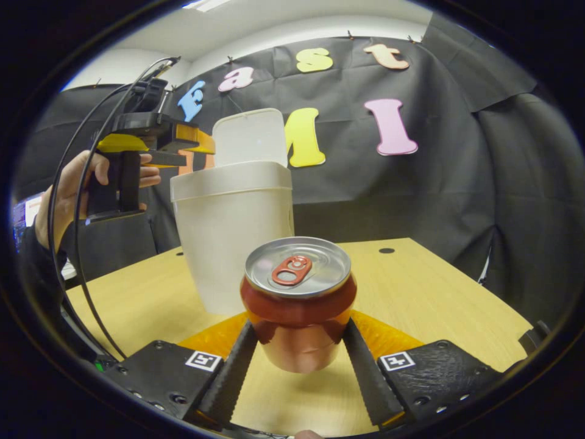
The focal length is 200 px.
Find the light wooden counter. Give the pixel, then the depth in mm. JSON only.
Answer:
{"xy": [434, 292], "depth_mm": 299}

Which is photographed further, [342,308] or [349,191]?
[349,191]

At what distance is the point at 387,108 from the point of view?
60.2 centimetres

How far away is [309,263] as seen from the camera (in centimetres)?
9.9

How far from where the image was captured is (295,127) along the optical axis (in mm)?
761

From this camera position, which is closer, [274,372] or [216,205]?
[274,372]

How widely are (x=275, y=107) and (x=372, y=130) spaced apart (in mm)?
460

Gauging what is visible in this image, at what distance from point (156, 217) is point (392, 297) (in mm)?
1330

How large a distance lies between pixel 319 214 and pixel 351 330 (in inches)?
27.05

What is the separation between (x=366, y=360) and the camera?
66mm

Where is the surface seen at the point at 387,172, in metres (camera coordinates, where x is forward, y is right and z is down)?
(0.662, 0.362, -0.207)

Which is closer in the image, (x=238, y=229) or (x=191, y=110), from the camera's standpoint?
(x=238, y=229)

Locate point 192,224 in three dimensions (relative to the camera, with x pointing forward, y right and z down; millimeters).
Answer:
(299, -169, 8)

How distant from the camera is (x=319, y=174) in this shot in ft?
2.487

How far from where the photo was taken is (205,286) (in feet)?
1.057

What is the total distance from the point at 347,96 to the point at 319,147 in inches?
12.69

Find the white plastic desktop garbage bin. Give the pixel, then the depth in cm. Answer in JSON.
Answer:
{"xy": [233, 238], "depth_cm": 29.7}

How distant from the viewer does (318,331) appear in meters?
0.085

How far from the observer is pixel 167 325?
284 millimetres
